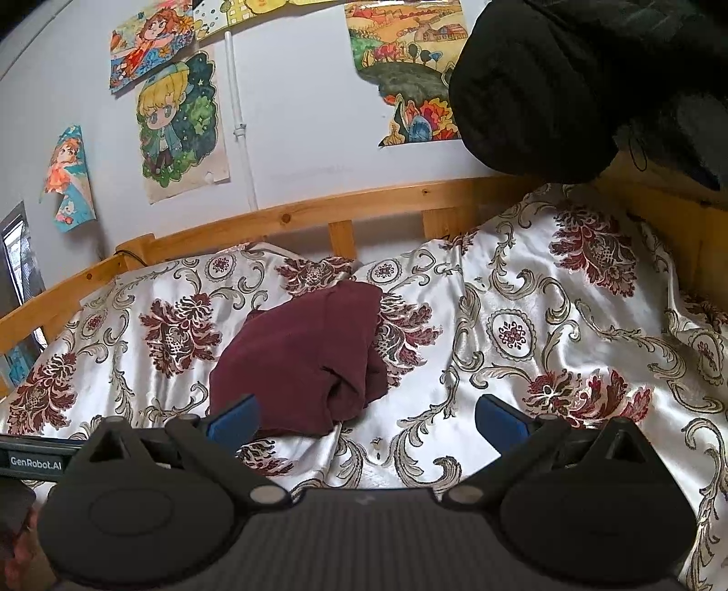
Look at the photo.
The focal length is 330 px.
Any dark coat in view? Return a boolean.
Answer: True
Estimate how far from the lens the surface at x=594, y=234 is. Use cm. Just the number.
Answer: 41.1
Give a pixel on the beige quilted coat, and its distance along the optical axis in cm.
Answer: Not in frame.
